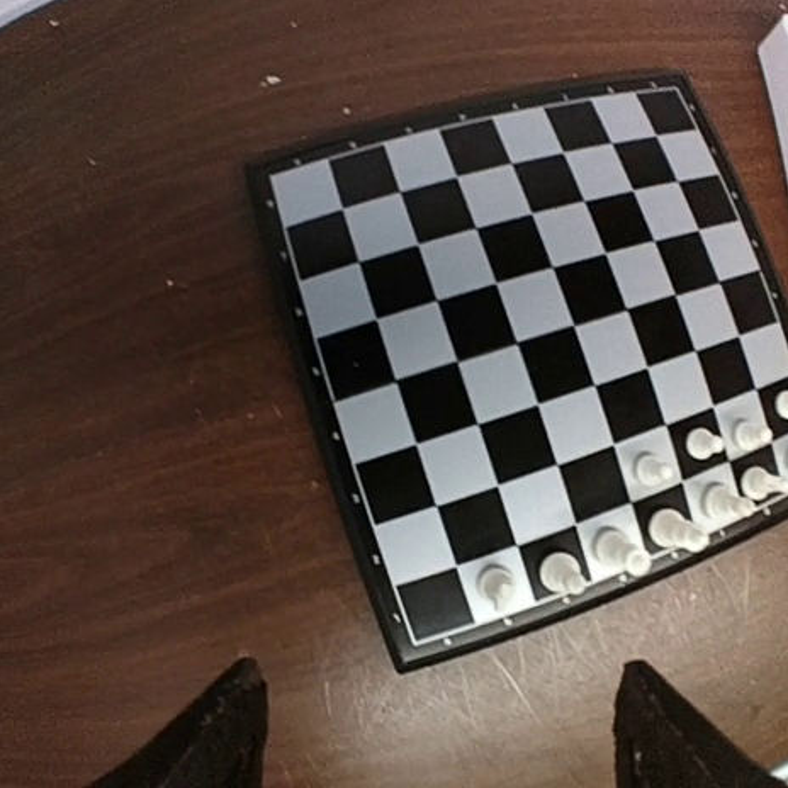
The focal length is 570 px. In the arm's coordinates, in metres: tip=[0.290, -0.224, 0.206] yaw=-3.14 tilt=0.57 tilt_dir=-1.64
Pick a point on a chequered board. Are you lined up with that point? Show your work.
Chequered board: at (529, 287)
Where the gripper would land: (424, 560)
Gap right in the image ≈ 0.053 m
Gap up in the image ≈ 0.137 m
Image right, in the arm's axes = (cos(yaw), sin(yaw)) = (cos(-3.14), sin(-3.14)) = (-1.000, -0.002)
Image up, in the arm's axes = (-sin(yaw), cos(yaw)) = (0.002, -1.000)
Move = gap right × image right + gap up × image up = 0.053 × (-1.000, -0.002) + 0.137 × (0.002, -1.000) = (-0.053, -0.137) m
Goal = tip + move = (0.290, -0.224) + (-0.053, -0.137) = (0.237, -0.361) m
Distance to move = √((-0.053)² + (-0.137)²) = 0.147 m
Lined up (within 0.02 m)? 0.147 ≥ 0.02, so no
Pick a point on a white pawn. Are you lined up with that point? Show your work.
White pawn: at (612, 545)
Where the gripper would land: (424, 560)
Gap right in the image ≈ 0.091 m
Gap up in the image ≈ 0.007 m
Image right, in the arm's axes = (cos(yaw), sin(yaw)) = (cos(-3.14), sin(-3.14)) = (-1.000, -0.002)
Image up, in the arm's axes = (-sin(yaw), cos(yaw)) = (0.002, -1.000)
Move = gap right × image right + gap up × image up = 0.091 × (-1.000, -0.002) + 0.007 × (0.002, -1.000) = (-0.091, -0.007) m
Goal = tip + move = (0.290, -0.224) + (-0.091, -0.007) = (0.199, -0.231) m
Distance to move = √((-0.091)² + (-0.007)²) = 0.091 m
Lined up (within 0.02 m)? 0.091 ≥ 0.02, so no
